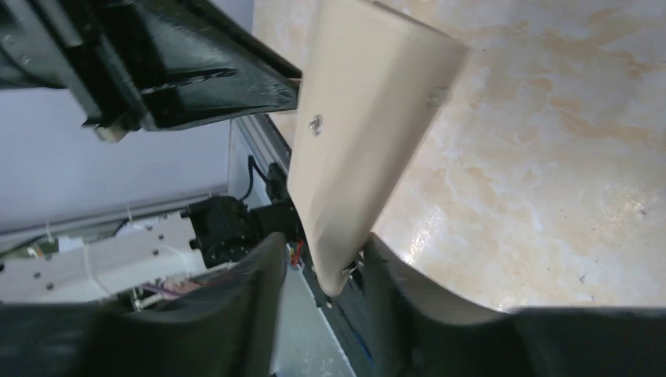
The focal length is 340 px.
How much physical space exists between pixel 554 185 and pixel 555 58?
7.1 cm

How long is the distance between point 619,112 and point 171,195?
789 mm

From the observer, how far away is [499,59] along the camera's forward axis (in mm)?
209

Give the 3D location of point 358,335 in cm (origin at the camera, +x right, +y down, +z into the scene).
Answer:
(3.1, 18.0, 42.2)

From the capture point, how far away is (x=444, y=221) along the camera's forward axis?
273 mm

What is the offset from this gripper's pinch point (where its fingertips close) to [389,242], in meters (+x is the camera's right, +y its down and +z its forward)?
(0.061, 0.031, 0.191)

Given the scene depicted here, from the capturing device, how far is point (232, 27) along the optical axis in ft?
0.55

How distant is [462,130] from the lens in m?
0.24

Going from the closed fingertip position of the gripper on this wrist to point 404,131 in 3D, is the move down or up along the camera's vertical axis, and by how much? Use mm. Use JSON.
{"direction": "up", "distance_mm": 39}

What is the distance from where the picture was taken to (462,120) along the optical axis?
0.24 m

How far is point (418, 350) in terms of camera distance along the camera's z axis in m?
0.06

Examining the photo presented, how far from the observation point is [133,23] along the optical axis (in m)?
0.16

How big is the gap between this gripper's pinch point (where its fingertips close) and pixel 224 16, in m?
0.12

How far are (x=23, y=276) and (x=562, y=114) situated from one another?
0.49 meters

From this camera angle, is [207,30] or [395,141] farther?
[207,30]

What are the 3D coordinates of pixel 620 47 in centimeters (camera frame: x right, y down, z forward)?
(13.6, -6.8, 15.9)

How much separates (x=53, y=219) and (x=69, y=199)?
57 millimetres

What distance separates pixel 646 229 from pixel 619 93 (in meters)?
0.07

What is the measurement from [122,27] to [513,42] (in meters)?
0.21

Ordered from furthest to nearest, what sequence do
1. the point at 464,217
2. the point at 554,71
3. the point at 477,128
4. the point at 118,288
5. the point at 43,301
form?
the point at 118,288 → the point at 43,301 → the point at 464,217 → the point at 477,128 → the point at 554,71

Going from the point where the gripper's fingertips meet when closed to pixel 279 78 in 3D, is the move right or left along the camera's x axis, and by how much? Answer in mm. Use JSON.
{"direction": "left", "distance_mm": 23}

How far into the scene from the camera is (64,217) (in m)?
0.67

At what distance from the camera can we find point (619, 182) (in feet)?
0.56

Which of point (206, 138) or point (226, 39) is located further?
point (206, 138)

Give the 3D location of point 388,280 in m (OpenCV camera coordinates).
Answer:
(0.015, 0.024, 0.091)

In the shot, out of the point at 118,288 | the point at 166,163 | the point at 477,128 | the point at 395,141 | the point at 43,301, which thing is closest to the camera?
the point at 395,141

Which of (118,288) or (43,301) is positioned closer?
(43,301)
